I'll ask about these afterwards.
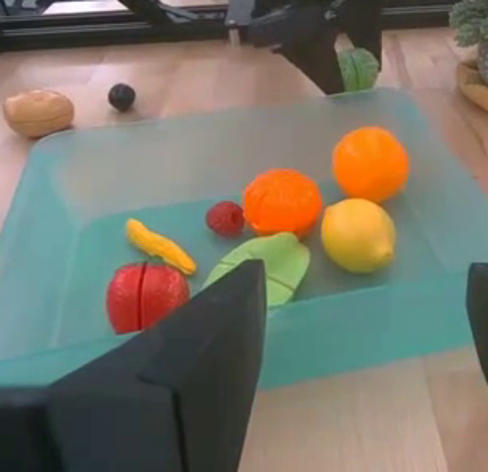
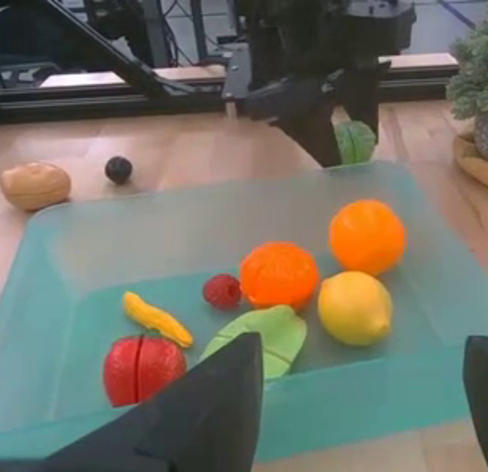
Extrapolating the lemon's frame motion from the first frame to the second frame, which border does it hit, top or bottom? Bottom
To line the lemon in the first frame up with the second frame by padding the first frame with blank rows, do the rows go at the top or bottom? Top
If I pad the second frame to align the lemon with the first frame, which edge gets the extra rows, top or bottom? Bottom
